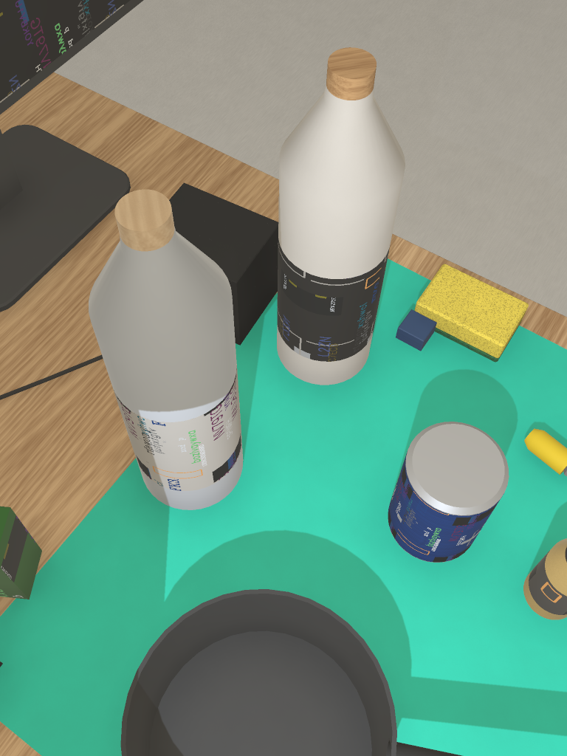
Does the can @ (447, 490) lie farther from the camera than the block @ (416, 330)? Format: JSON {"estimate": false}
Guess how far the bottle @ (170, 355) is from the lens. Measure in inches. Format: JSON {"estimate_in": 18.3}
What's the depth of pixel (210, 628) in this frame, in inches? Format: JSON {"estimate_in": 22.5}
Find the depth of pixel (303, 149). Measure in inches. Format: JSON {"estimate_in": 20.7}
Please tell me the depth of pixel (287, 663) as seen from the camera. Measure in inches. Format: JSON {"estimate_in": 23.4}
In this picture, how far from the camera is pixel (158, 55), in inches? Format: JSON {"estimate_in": 94.1}
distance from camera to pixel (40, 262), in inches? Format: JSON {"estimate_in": 30.9}
